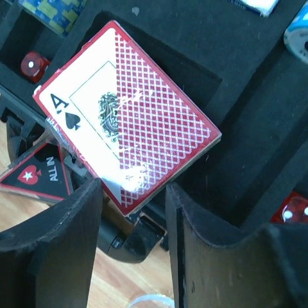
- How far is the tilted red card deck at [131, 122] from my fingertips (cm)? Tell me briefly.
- Estimated at 3.4 cm.
